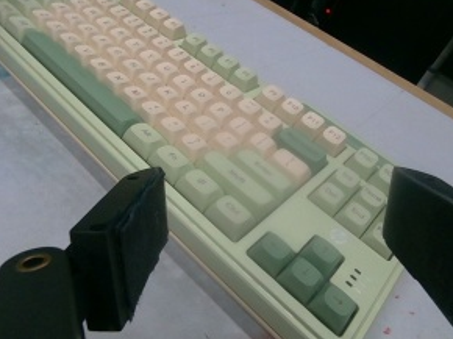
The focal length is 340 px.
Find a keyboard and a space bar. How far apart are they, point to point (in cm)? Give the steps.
Keyboard: at (278, 181), depth ≈ 19.8 cm
Space bar: at (114, 113), depth ≈ 20.3 cm
Offset in the image plane ≈ 10.6 cm
Depth offset = 20.3 - 19.8 = 0.5 cm
Straight-line distance = sqrt(offset in the image plane^2 + depth offset^2) = sqrt(10.6^2 + 0.5^2) = 10.6 cm
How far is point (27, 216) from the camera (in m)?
0.173
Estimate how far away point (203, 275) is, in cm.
17.8
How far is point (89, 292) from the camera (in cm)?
6.9
